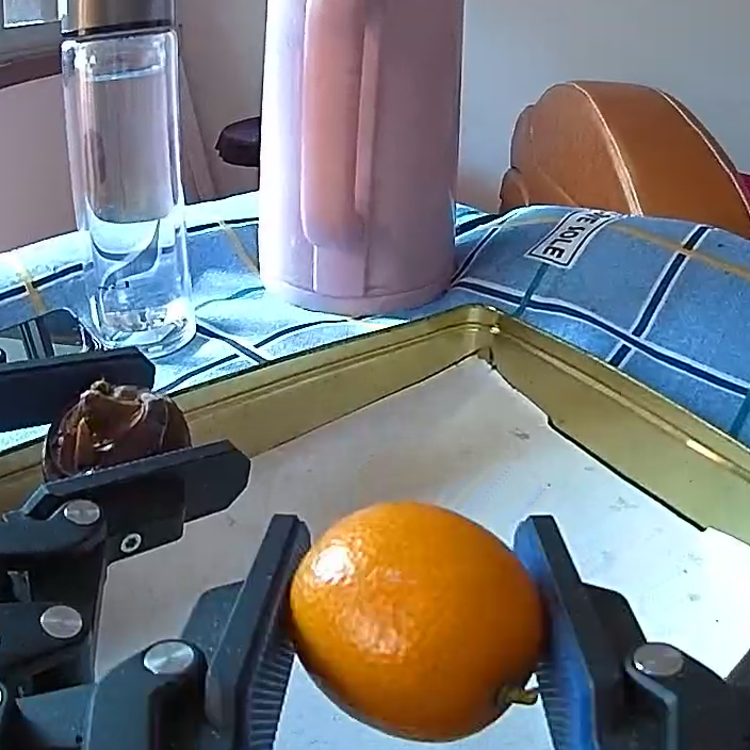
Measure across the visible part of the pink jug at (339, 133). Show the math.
Physical span ≈ 12.4 cm
Edge pixels: (261, 130), (457, 138)
Apparent span = sqrt((457 - 261)^2 + (138 - 130)^2) = 196 px
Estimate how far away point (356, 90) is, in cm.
30.1
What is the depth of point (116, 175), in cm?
31.1
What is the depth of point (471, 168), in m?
2.426
